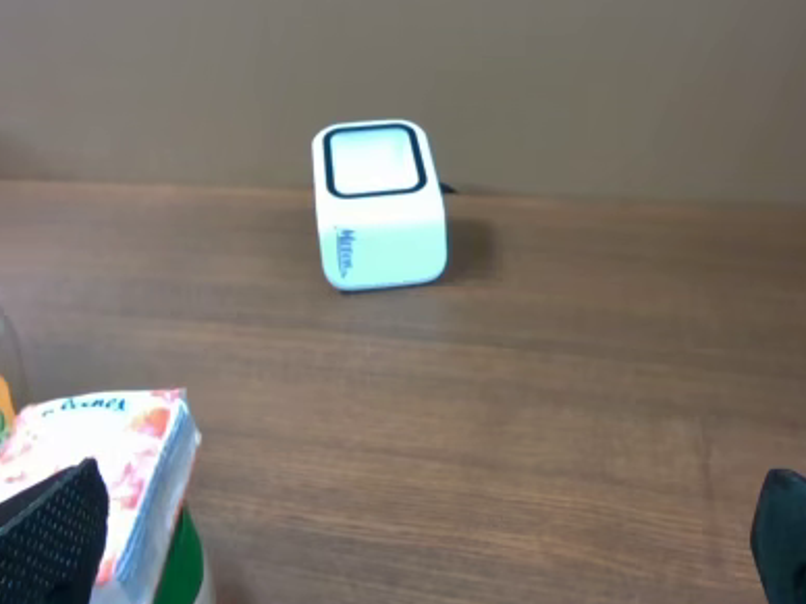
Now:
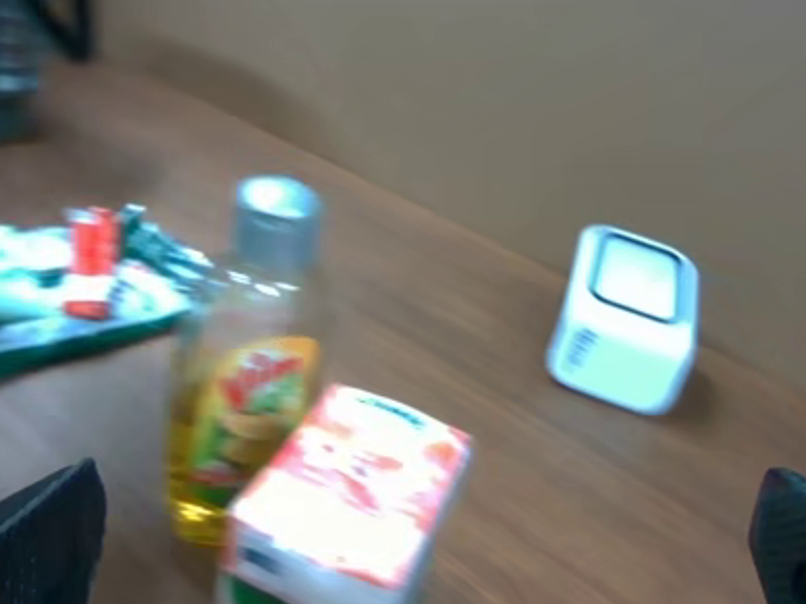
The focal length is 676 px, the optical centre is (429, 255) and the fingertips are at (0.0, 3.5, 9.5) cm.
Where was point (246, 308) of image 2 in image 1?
out of view
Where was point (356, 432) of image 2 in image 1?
[35, 446]
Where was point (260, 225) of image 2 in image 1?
out of view
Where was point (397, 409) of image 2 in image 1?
[98, 400]
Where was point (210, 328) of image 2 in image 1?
out of view
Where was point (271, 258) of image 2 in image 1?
out of view
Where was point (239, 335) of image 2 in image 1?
out of view
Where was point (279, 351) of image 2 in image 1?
out of view
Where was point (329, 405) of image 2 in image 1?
[18, 432]
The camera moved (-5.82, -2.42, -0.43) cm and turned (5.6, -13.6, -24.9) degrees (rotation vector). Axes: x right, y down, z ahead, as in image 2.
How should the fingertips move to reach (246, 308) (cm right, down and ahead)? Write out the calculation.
In image 1: out of view, so can't triangulate
Depth ≈ 25.5 cm
Right of the camera = (x − centre x) × depth ÷ focal length = (246 − 429) × 25.5 ÷ 676 = -6.9 cm
Down from the camera = (y − centre y) × depth ÷ focal length = (308 − 255) × 25.5 ÷ 676 = 2.0 cm
From the fingertips = (right, down, depth) − fingertips = (-6.9, 2.0, 25.5) − (0.0, 3.5, 9.5) = (-6.9, -1.5, 16.0) cm
Between the fingers? no
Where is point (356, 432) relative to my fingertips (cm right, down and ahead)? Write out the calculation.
In image 1: (35, 446)
Lens distortion: small
Corrected for the turn = (35, 446) rotated by (-5.6, 13.6, 24.9) degrees = (167, 355)
Shift in x = 167 − 356 = -189 px
Pixels from centre = 167 − 429 = -262 px
Depth = (focal length × move right − pixels from centre × move ahead) ÷ shift = (676 × (-5.82) − (-262) × (-0.43)) ÷ (-189) = (-3934.32 − 112.66) ÷ (-189) = -4046.98 ÷ (-189) = 21.4 cm
Right of the camera = (x − centre x) × depth ÷ focal length = (356 − 429) × 21.4 ÷ 676 = -2.3 cm
Down from the camera = (y − centre y) × depth ÷ focal length = (432 − 255) × 21.4 ÷ 676 = 5.6 cm
From the fingertips = (right, down, depth) − fingertips = (-2.3, 5.6, 21.4) − (0.0, 3.5, 9.5) = (-2.3, 2.1, 11.9) cm
Between the fingers? no
